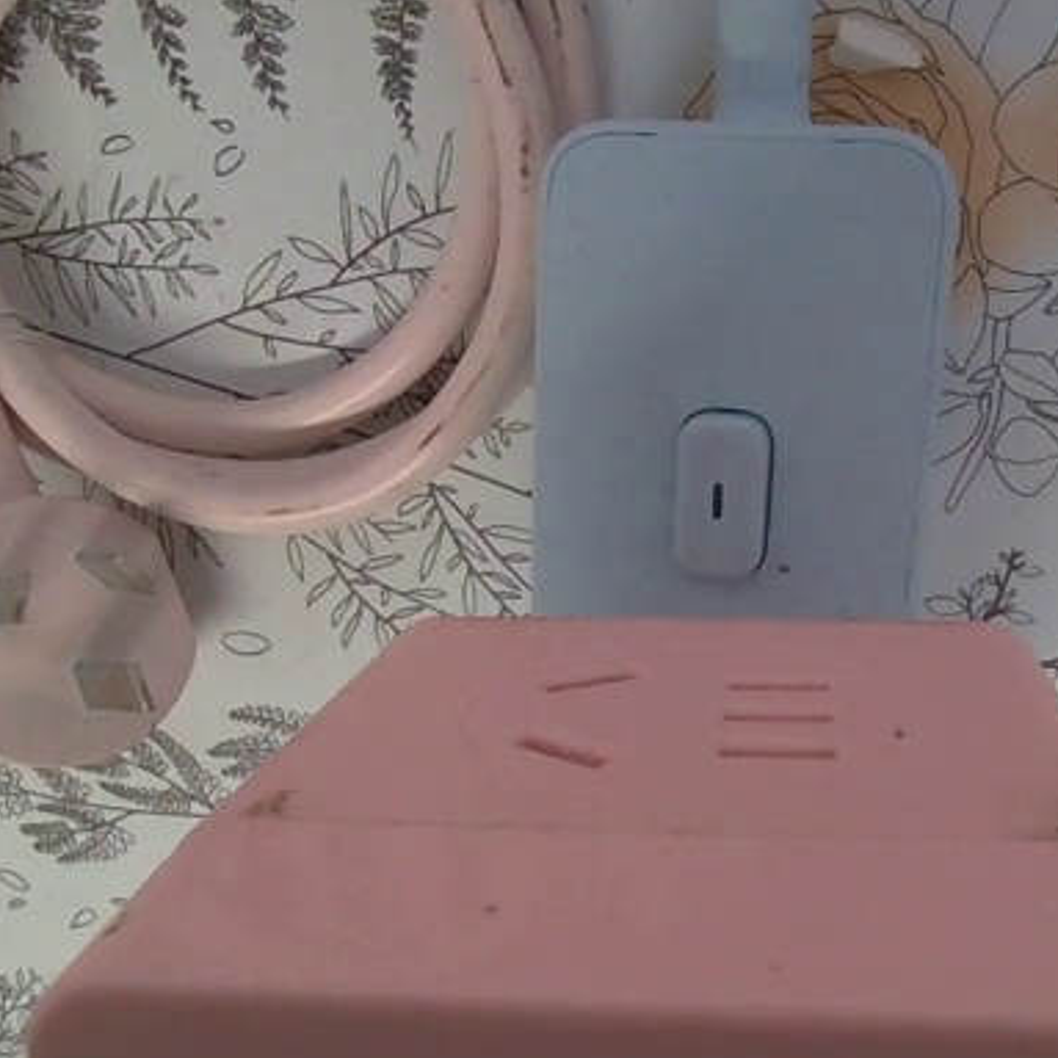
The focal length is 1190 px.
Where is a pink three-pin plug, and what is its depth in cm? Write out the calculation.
Location: (26, 636)
Edge pixels: (41, 495), (41, 766)
Apparent size = 766 - 495 = 271 px
Physical size ≈ 3.5 cm
Distance = focal length × physical size / apparent size = 1190 × 3.5 / 271 = 15.4 cm
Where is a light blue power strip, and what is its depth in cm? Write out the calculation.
Location: (736, 371)
Edge pixels: (544, 268), (952, 278)
Apparent size = √((952 - 544)² + (278 - 268)²) = 408 px
Physical size ≈ 4.2 cm
Distance = focal length × physical size / apparent size = 1190 × 4.2 / 408 = 12.2 cm
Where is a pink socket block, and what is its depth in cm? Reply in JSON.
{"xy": [675, 951], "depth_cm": 5.7}
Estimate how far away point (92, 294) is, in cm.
16.8
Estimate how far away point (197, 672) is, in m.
0.181
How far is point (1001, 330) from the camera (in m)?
0.145
